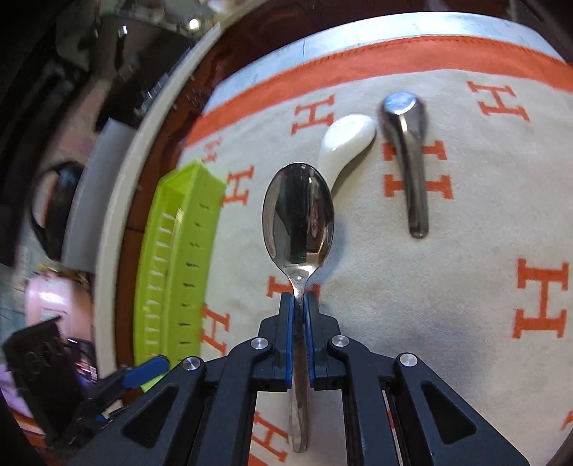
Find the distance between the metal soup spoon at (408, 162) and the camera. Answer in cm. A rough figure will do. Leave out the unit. 9
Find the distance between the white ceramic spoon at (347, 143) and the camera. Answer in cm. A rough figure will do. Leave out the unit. 12
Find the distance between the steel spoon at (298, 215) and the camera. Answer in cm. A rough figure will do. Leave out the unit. 12
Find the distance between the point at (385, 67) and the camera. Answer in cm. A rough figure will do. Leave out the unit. 13
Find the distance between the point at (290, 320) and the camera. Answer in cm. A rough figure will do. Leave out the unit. 9
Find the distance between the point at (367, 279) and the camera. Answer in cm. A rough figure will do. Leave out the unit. 11
